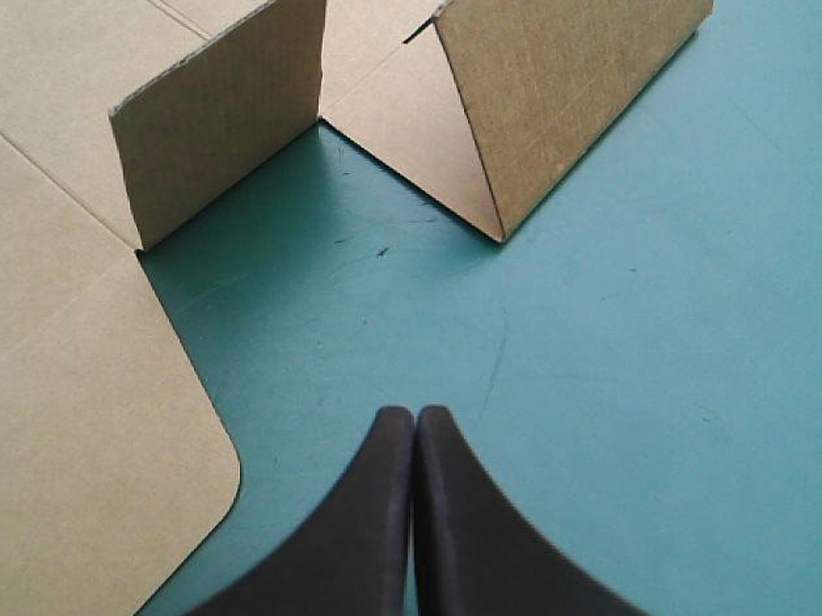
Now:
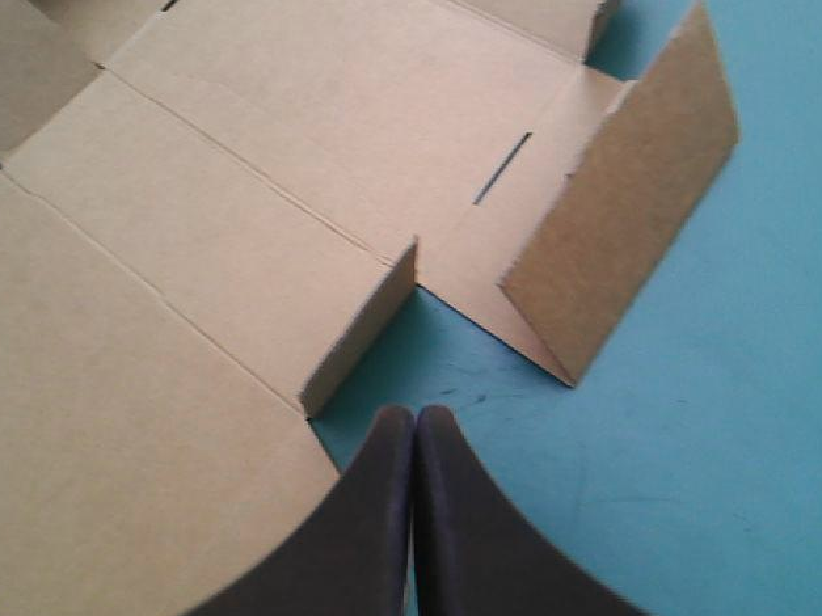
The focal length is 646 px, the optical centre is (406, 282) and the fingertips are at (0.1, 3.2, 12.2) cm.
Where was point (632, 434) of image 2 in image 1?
[569, 303]
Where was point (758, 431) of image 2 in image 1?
[719, 309]
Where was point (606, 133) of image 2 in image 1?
out of view
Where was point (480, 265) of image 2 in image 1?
[402, 105]
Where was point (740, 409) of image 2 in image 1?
[699, 284]
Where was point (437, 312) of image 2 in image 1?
[340, 151]
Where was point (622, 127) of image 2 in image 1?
out of view
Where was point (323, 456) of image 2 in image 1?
[151, 300]
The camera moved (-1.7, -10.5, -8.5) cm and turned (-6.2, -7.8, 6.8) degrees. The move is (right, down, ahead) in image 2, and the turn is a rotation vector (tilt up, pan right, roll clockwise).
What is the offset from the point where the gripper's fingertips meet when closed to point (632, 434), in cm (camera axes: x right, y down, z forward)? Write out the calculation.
Same point in image 1: (569, 303)
Lens distortion: small
Corrected for the turn = (569, 303) rotated by (6.2, 7.8, -6.8) degrees = (664, 207)
Parallax in y = 207 - 434 = -227 px
Pixels from centre = 207 - 282 = -75 px
Depth = (focal length × move down - pixels from centre × move ahead) / parallax = (646 × (-10.5) - (-75) × (-8.5)) / (-227) = (-6783 - 637.5) / (-227) = -7420.5 / (-227) = 32.7 cm
Right of the camera = (x - centre x) × depth / focal length = (632 - 406) × 32.7 / 646 = 11.4 cm
Down from the camera = (y - centre y) × depth / focal length = (434 - 282) × 32.7 / 646 = 7.7 cm
From the fingertips = (right, down, depth) - fingertips = (11.4, 7.7, 32.7) - (0.1, 3.2, 12.2) = (11.3, 4.5, 20.5) cm
Would closing now pinch that exact spot? no
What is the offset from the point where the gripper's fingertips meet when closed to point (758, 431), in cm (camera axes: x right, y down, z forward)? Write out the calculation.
Same point in image 1: (719, 309)
Lens distortion: small
Corrected for the turn = (719, 309) rotated by (6.2, 7.8, -6.8) degrees = (835, 192)
Parallax in y = 192 - 431 = -239 px
Pixels from centre = 192 - 282 = -90 px
Depth = (focal length × move down - pixels from centre × move ahead) / parallax = (646 × (-10.5) - (-90) × (-8.5)) / (-239) = (-6783 - 765) / (-239) = -7548 / (-239) = 31.6 cm
Right of the camera ≈ 17.1 cm
Down from the camera ≈ 7.2 cm
From the fingertips = (right, down, depth) - fingertips = (17.1, 7.2, 31.6) - (0.1, 3.2, 12.2) = (17.0, 4.0, 19.4) cm
Would closing now pinch that exact spot? no
